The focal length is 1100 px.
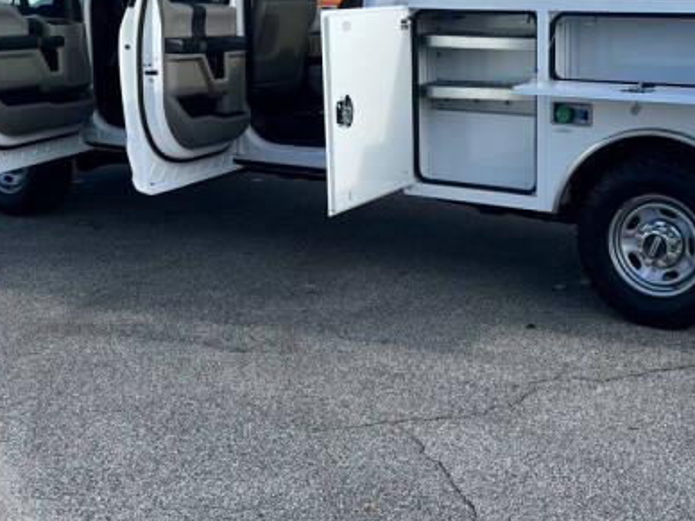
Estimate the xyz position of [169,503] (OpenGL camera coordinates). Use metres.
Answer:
(-0.57, -0.79, -3.76)

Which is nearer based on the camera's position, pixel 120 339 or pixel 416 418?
pixel 416 418

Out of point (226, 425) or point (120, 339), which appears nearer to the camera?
point (226, 425)

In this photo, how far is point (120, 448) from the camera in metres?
4.18

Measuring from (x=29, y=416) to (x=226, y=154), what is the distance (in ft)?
7.88

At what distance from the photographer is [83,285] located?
20.5ft

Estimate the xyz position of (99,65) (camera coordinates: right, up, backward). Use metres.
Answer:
(-1.58, 1.26, -7.22)

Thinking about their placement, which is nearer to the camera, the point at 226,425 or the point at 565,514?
the point at 565,514

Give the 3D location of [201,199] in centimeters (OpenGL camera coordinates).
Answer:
(-107, 46, -831)

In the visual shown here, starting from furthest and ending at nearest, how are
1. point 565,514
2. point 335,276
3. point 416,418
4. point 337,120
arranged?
1. point 335,276
2. point 337,120
3. point 416,418
4. point 565,514

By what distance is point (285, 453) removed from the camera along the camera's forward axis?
407cm

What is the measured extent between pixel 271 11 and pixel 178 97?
0.92 m

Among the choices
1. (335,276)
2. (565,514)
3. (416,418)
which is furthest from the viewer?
(335,276)

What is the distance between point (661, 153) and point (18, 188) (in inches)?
180

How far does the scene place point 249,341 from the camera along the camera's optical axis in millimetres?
5256

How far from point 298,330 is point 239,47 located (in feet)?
6.37

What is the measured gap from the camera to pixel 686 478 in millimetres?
3734

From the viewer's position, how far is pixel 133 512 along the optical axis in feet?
12.2

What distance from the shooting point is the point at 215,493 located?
3.81 metres

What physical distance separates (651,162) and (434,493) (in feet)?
6.71

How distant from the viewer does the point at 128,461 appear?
4079 mm

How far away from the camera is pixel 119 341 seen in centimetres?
533

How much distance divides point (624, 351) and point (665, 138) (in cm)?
99
